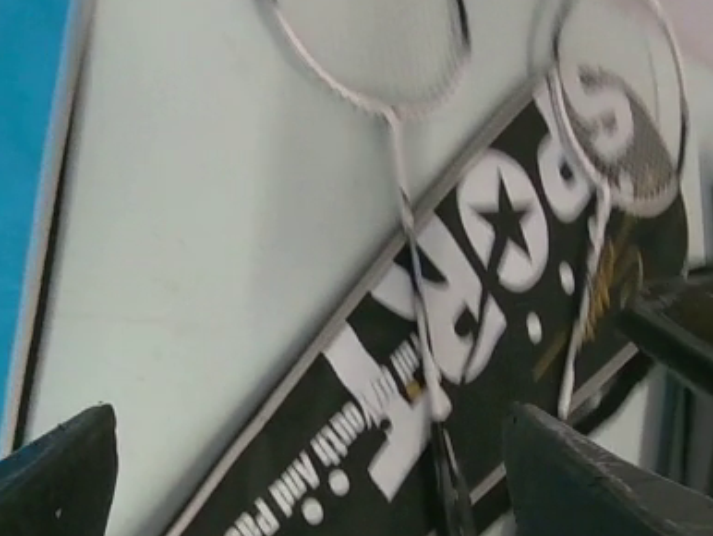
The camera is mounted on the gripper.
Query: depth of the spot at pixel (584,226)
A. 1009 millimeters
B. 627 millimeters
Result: B. 627 millimeters
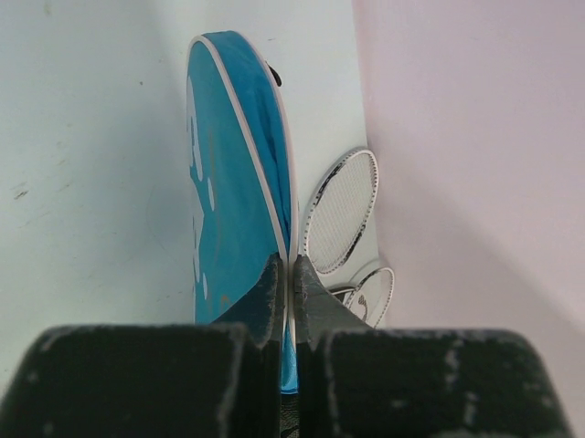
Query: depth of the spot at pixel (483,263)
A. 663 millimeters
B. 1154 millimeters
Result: A. 663 millimeters
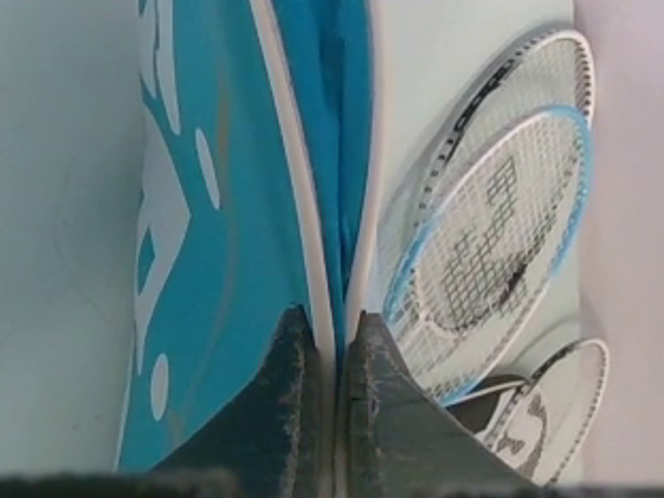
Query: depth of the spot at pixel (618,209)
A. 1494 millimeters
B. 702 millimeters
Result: B. 702 millimeters
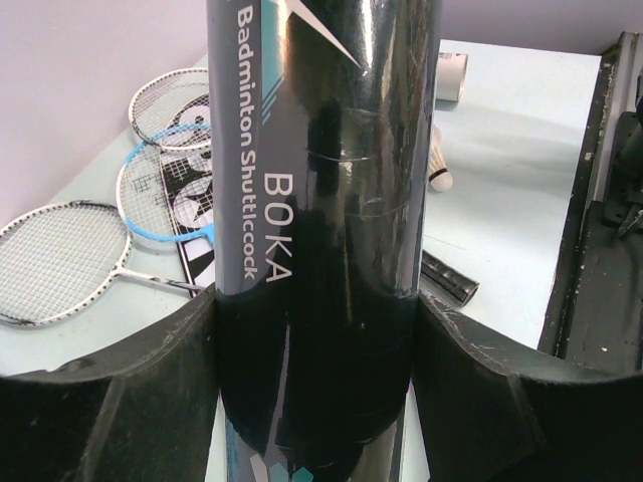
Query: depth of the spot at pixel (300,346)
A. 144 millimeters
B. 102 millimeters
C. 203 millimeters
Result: B. 102 millimeters
